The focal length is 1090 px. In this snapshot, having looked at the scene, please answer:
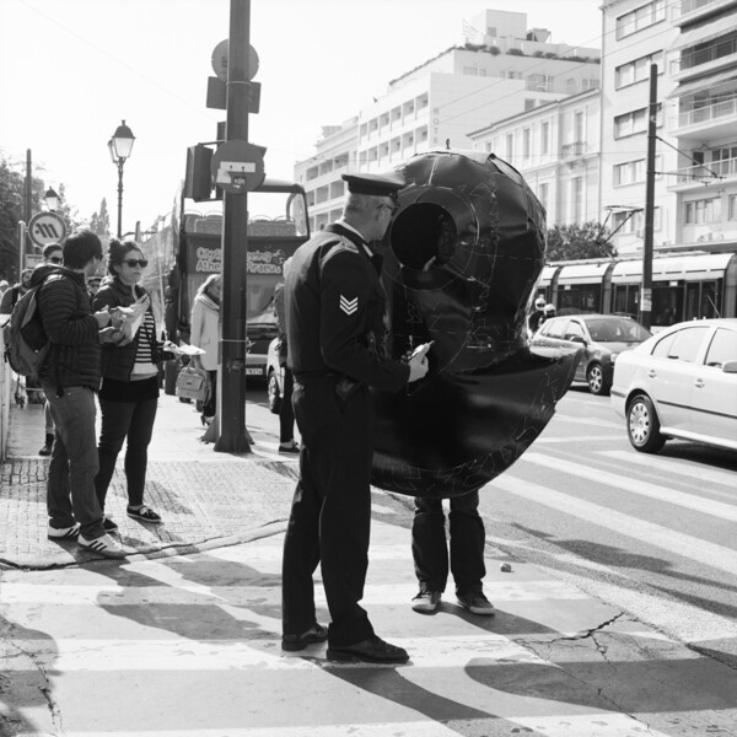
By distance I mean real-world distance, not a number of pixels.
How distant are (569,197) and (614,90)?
6.74 metres

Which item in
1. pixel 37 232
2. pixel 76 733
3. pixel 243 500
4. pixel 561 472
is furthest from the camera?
pixel 37 232

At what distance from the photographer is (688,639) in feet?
16.2

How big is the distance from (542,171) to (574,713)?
2437 inches

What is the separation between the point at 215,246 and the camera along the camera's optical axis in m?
19.6

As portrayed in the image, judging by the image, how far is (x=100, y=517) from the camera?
20.5ft

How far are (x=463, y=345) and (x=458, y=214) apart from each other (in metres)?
0.57

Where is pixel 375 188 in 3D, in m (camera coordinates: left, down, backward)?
(-0.03, -0.70, -4.25)

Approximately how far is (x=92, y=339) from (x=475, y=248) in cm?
241

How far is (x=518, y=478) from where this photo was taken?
9.80 m

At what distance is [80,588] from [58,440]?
120 centimetres

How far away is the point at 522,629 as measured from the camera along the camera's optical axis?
4.94m

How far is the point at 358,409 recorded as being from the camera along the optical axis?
4.26m

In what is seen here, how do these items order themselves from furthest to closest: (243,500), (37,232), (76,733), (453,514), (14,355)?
(37,232) > (243,500) > (14,355) > (453,514) > (76,733)

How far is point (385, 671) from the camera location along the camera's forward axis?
4.31 m

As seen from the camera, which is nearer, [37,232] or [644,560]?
[644,560]

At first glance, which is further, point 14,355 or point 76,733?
point 14,355

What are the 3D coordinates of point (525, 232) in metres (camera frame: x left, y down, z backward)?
(-0.68, -0.59, -4.73)

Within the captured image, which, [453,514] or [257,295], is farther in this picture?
[257,295]

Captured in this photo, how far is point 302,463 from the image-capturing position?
4.45m

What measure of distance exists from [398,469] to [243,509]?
300 centimetres

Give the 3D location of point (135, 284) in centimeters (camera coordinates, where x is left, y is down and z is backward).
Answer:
(143, -52, -671)

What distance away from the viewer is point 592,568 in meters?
6.38
